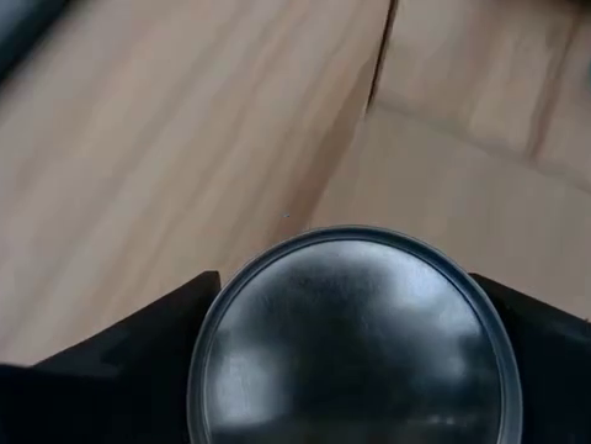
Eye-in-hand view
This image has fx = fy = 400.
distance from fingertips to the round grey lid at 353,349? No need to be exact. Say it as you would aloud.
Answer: Three centimetres.
